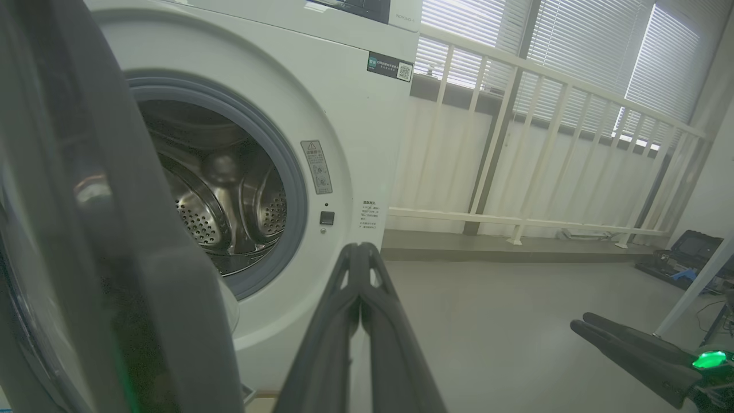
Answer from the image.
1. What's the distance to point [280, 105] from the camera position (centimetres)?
approximately 36.3 cm
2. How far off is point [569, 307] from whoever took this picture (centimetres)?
approximately 115.2 cm
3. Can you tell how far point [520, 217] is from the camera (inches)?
approximately 64.5 in
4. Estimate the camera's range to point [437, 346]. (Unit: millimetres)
approximately 836 mm
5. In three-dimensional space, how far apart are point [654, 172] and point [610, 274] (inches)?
approximately 34.1 in
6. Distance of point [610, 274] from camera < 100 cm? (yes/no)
no
